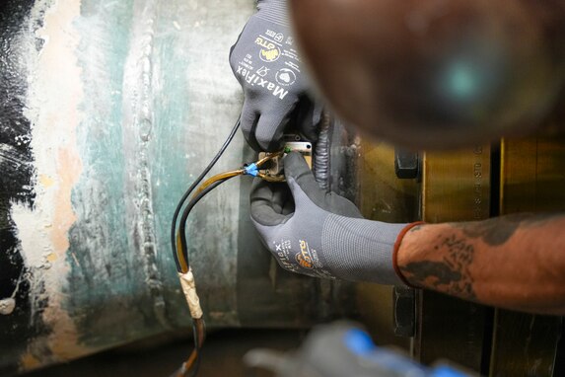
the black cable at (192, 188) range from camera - 1064 mm.
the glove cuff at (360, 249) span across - 75 mm.
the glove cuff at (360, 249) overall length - 112 mm.
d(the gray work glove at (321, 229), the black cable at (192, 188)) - 178 mm.
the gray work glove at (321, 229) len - 218 mm.
